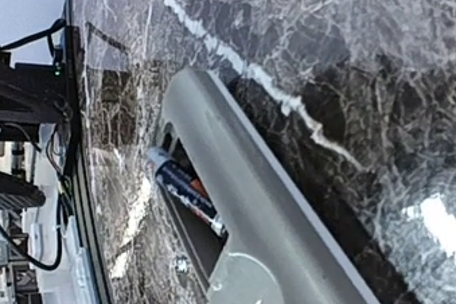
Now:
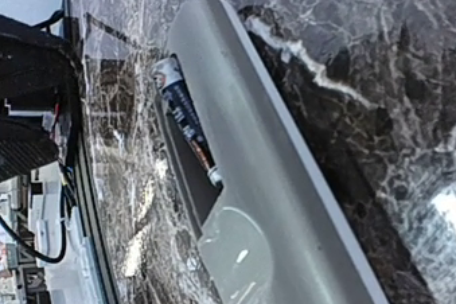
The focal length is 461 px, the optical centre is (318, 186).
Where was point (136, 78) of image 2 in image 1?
[138, 102]
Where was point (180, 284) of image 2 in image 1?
out of view
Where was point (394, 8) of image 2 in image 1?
[388, 81]
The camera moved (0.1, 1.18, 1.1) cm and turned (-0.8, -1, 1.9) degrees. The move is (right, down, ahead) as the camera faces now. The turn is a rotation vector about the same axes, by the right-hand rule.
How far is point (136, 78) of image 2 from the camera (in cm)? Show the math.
Match in image 1: (138, 102)
Lens distortion: too large to triangulate
Depth ≈ 24.1 cm
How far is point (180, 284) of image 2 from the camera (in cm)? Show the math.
Match in image 1: out of view, so can't triangulate
Depth ≈ 19.6 cm
